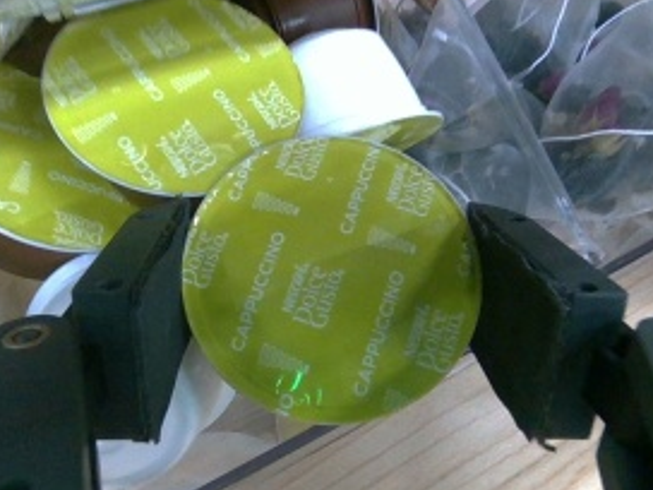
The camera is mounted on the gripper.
How far into the scene is the green-lidded cappuccino capsule seen at (330, 279), counting from the camera (centimetres)? Answer in a sentence.
Answer: The range from the camera to the green-lidded cappuccino capsule seen at (330, 279) is 8.4 cm.
Relative to the camera, is pixel (217, 39) nearer than pixel (553, 395)?
Answer: No
Depth comparison between pixel (358, 44) and pixel (426, 354): which is farther? Answer in a sentence.
Answer: Measured from the camera, the farther of pixel (358, 44) and pixel (426, 354) is pixel (358, 44).
What is the distance between the camera and pixel (433, 8) (centimetres)? Answer in a sentence.
Answer: Pixel (433, 8) has a depth from the camera of 16.1 cm.
How far is pixel (543, 423) from where the picture was taken (centimetres)? Answer in a sentence.
Answer: The camera sees pixel (543, 423) at a depth of 7.9 cm.
Next, the distance between the green-lidded cappuccino capsule seen at (330, 279) and pixel (426, 354). Answer in centimetres. Reply in plain English.
Answer: Straight-line distance, the green-lidded cappuccino capsule seen at (330, 279) to pixel (426, 354): 2.0 cm.
Camera distance of pixel (426, 452) (centimetres)? Answer in a sentence.
Answer: From the viewpoint of this photo, pixel (426, 452) is 16.7 cm away.
Give me the direct distance from pixel (426, 452) to pixel (217, 39). Answer in centimetres. Answer in a sentence.
Answer: The estimated distance from pixel (217, 39) to pixel (426, 452) is 13.5 cm.
